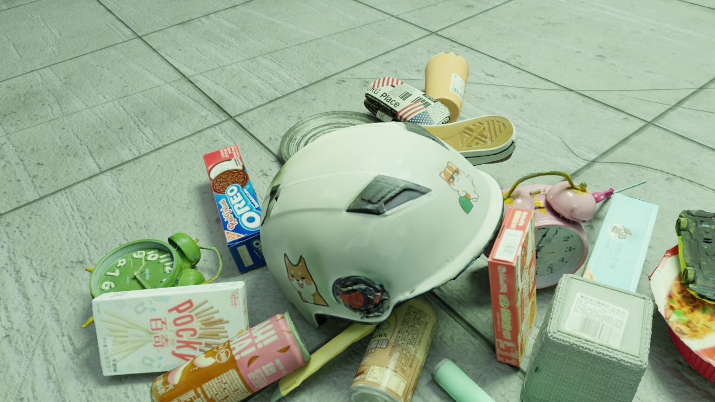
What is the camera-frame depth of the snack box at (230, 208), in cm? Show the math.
Edge pixels: (221, 148), (256, 268)
Physical size across the view ≈ 17.2 cm
Size in the image = √((256 − 221)² + (268 − 148)²) = 125 px
Focal length ≈ 510 px
Depth = focal length × physical size / size in the image = 510 × 17.2 / 125 = 70.2 cm
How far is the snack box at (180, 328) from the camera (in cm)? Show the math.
Edge pixels: (96, 335), (248, 321)
Physical size across the view ≈ 16.3 cm
Size in the image = √((248 − 96)² + (335 − 321)²) = 153 px
Depth = focal length × physical size / size in the image = 510 × 16.3 / 153 = 54.3 cm
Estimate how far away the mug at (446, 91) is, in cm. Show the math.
Edge pixels: (463, 57), (449, 121)
Physical size across the view ≈ 11.3 cm
Size in the image = √((463 − 449)² + (121 − 57)²) = 66 px
Depth = focal length × physical size / size in the image = 510 × 11.3 / 66 = 87.3 cm
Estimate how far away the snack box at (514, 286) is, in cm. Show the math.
Edge pixels: (512, 207), (511, 365)
Physical size across the view ≈ 15.6 cm
Size in the image = √((512 − 511)² + (365 − 207)²) = 158 px
Depth = focal length × physical size / size in the image = 510 × 15.6 / 158 = 50.4 cm
